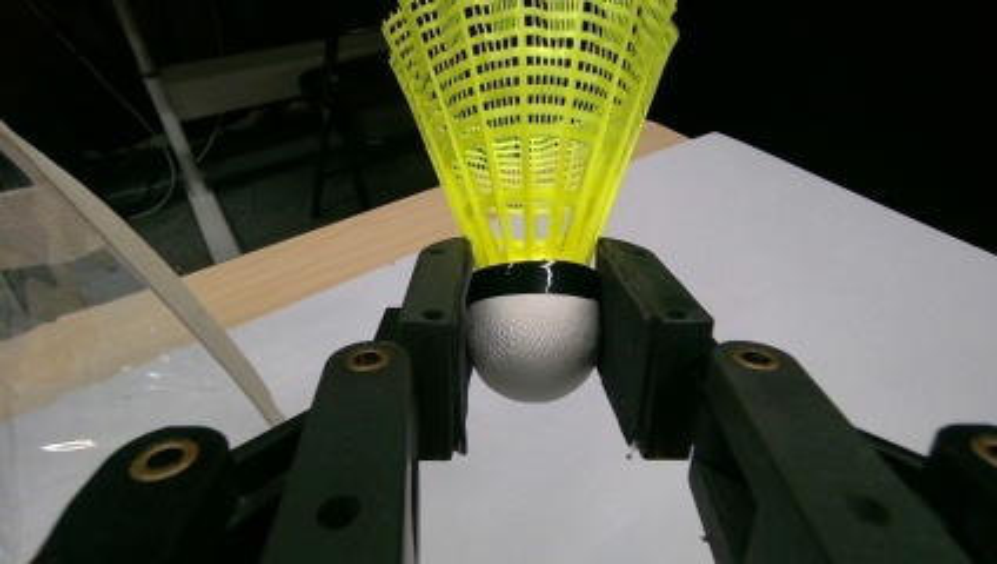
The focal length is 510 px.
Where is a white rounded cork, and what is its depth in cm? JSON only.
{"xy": [532, 346], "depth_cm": 8.9}
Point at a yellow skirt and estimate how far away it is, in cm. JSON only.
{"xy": [532, 116], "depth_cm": 9.0}
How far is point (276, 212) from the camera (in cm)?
154.4
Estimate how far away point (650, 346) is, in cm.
7.6
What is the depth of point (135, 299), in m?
0.361
